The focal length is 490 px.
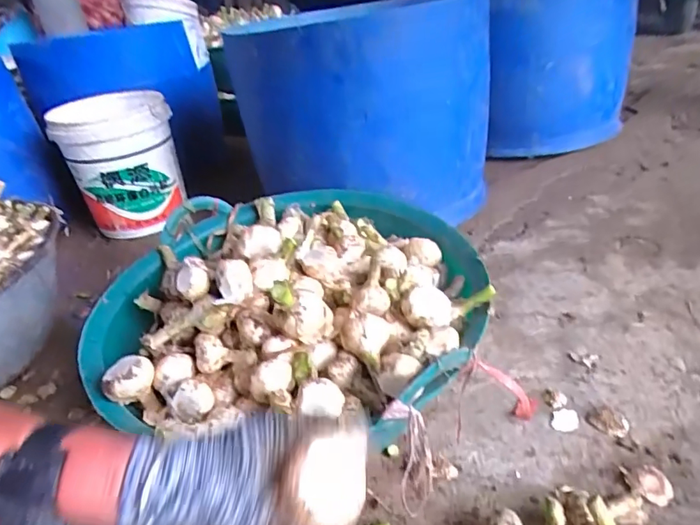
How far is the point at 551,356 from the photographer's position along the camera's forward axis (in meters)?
0.781

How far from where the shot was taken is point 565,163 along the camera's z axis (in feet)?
4.823

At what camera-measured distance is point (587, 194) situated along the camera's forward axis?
1285mm

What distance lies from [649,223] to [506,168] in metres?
0.451

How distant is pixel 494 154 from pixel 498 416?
99.8 cm

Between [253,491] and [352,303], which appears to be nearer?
[253,491]

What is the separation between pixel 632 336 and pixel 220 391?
665 millimetres

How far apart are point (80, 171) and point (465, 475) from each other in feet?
3.745

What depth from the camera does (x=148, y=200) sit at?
50.90 inches

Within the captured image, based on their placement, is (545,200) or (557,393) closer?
(557,393)

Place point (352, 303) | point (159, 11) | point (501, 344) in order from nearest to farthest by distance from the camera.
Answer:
point (352, 303)
point (501, 344)
point (159, 11)

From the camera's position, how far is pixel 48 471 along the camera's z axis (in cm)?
27.8

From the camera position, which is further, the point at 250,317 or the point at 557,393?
the point at 557,393

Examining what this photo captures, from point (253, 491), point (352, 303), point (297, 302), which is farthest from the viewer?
point (352, 303)

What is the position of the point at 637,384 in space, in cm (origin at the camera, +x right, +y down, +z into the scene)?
(41.9, 17.9, 71.6)

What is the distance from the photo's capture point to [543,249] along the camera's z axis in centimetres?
106.6

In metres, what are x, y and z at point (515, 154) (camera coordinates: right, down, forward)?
(0.508, -0.331, 1.506)

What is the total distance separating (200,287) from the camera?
2.009 ft

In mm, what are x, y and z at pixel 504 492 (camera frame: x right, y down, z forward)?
(189, 281, 598)

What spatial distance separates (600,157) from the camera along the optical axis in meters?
1.469

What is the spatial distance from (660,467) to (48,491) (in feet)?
2.113

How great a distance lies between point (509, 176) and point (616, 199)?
0.288 metres

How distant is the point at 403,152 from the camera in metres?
1.215
